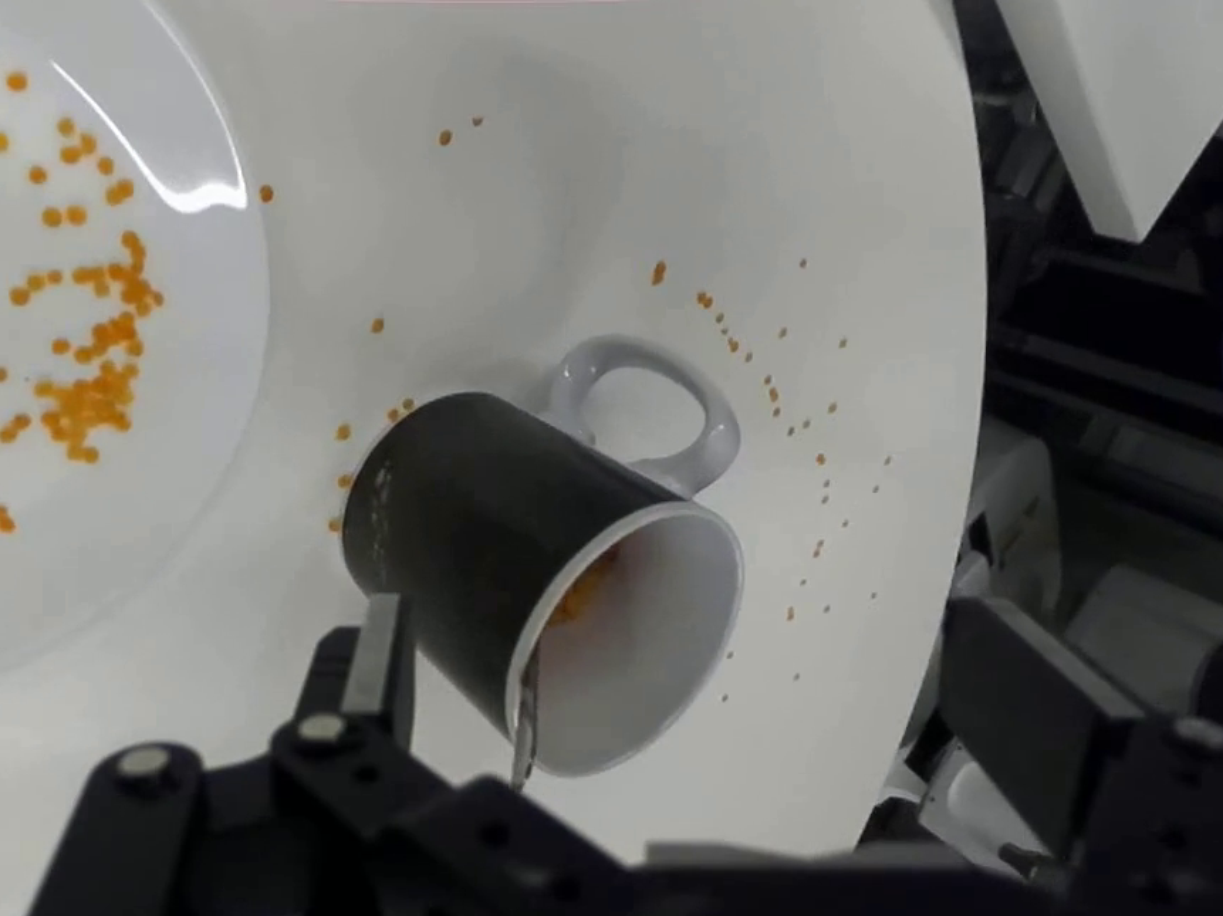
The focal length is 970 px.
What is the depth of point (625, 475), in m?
0.274
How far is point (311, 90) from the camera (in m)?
0.257
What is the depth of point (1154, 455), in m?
2.450
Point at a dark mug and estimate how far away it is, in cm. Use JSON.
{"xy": [544, 544], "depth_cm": 25.4}
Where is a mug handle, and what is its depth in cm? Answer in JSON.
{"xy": [689, 470], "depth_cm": 28.1}
